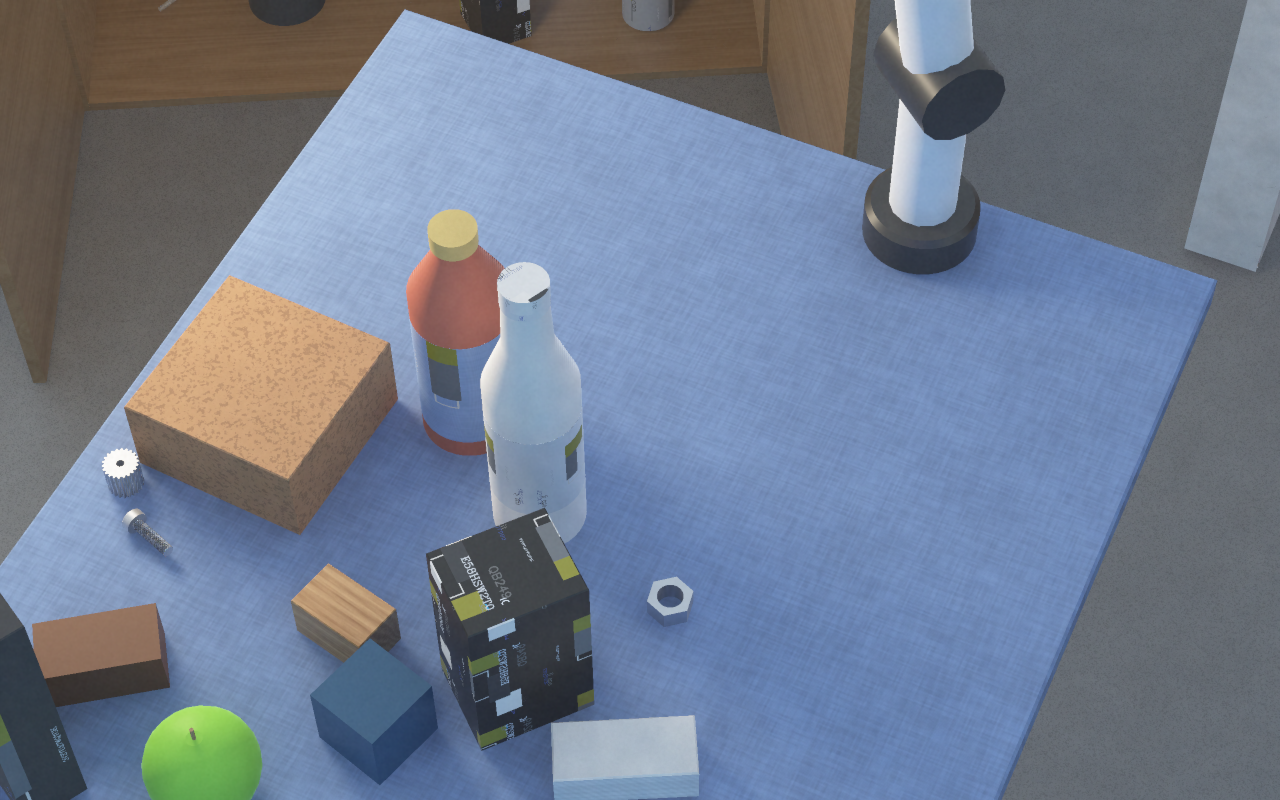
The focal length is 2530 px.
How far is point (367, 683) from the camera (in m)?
1.489
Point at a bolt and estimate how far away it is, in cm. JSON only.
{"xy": [140, 526], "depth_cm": 160.4}
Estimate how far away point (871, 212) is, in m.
1.724
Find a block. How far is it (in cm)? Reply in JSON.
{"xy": [102, 654], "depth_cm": 152.0}
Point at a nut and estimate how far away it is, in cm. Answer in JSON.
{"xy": [670, 590], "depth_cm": 157.6}
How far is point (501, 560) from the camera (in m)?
1.443
